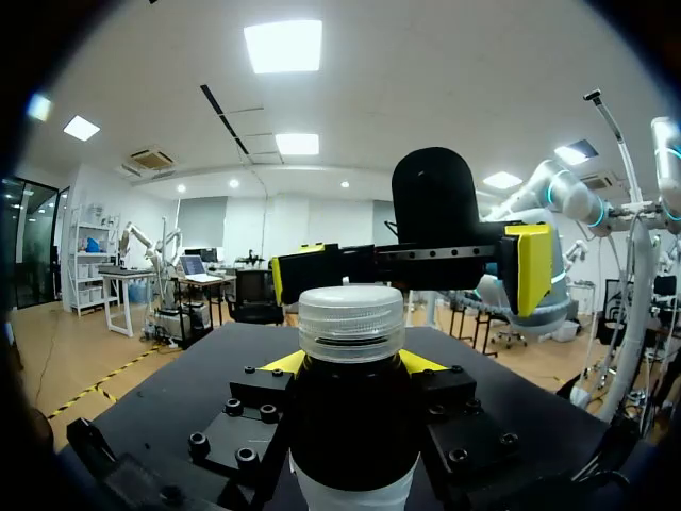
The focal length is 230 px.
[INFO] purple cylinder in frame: No
[INFO] the spot at [329, 203] observed depth: 3.63m
[INFO] depth reading for the spot at [172, 317]: 1.52m
